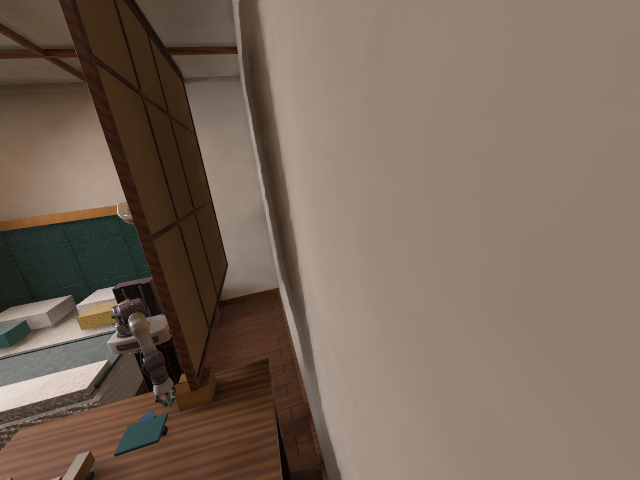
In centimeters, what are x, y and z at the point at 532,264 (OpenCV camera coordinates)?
(9.4, 1.1, 11.1)

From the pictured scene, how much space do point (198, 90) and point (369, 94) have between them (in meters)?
3.595

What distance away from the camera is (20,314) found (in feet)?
8.502

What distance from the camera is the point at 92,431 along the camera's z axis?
1055 millimetres

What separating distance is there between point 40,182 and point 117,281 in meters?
1.364

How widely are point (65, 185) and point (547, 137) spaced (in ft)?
13.698

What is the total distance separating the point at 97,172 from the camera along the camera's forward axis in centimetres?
294.6

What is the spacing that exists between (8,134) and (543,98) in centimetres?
440.3

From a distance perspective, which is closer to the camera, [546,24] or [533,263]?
[546,24]

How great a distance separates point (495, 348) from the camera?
0.139m

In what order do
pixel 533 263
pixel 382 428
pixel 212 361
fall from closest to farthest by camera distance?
pixel 533 263
pixel 382 428
pixel 212 361

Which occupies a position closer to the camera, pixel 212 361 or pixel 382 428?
pixel 382 428

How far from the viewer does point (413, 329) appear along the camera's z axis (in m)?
0.220

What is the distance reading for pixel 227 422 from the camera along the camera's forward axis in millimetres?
1019

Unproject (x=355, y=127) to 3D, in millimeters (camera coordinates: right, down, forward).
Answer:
(36, -115, 255)

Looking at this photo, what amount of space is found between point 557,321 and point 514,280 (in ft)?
0.073

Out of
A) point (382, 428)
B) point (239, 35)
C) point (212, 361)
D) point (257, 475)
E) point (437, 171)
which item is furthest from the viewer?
point (212, 361)

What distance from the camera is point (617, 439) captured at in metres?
0.093

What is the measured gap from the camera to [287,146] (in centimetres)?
67.7

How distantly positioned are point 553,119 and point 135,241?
3777 millimetres

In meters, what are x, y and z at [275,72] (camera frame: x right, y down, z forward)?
(-0.114, -0.430, 0.641)

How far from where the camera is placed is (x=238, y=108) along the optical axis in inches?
124.82

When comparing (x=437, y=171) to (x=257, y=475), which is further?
(x=257, y=475)
